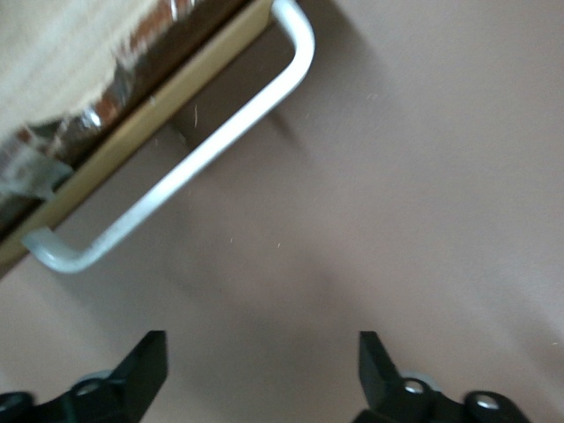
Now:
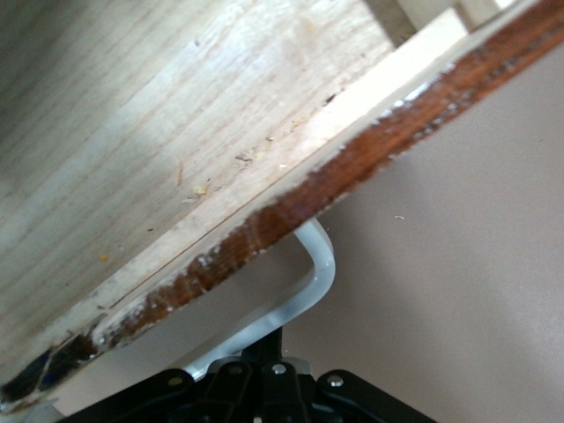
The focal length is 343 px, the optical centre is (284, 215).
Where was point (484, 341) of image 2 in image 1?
[458, 211]
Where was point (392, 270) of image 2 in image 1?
[368, 152]
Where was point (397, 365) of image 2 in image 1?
[383, 247]
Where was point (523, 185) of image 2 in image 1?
[473, 56]
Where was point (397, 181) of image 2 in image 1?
[362, 65]
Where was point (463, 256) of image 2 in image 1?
[430, 129]
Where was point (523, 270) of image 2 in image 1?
[483, 136]
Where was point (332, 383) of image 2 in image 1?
on the gripper
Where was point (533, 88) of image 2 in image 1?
out of view
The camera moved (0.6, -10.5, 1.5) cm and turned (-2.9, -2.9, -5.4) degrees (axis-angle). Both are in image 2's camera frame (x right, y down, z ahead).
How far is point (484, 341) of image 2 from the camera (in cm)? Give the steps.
Match in image 1: (458, 211)
Lens distortion: small
With the camera's turn undone = (458, 211) rotated by (2.9, 2.9, 5.4) degrees = (481, 211)
Shift in y = 211 − 341 = -130 px
Pixels from centre = 211 − 215 = -4 px
Depth = (focal length × move down − pixels from centre × move ahead) ÷ shift = (343 × (-10.5) − (-4) × 1.5) ÷ (-130) = (-3601.5 − (-6)) ÷ (-130) = -3595.5 ÷ (-130) = 27.7 cm
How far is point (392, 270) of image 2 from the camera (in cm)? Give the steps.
Match in image 1: (368, 152)
Lens distortion: small
With the camera's turn undone = (368, 152) rotated by (2.9, 2.9, 5.4) degrees = (394, 142)
Shift in y = 142 − 270 = -128 px
Pixels from centre = 142 − 215 = -73 px
Depth = (focal length × move down − pixels from centre × move ahead) ÷ shift = (343 × (-10.5) − (-73) × 1.5) ÷ (-128) = (-3601.5 − (-109.5)) ÷ (-128) = -3492 ÷ (-128) = 27.3 cm
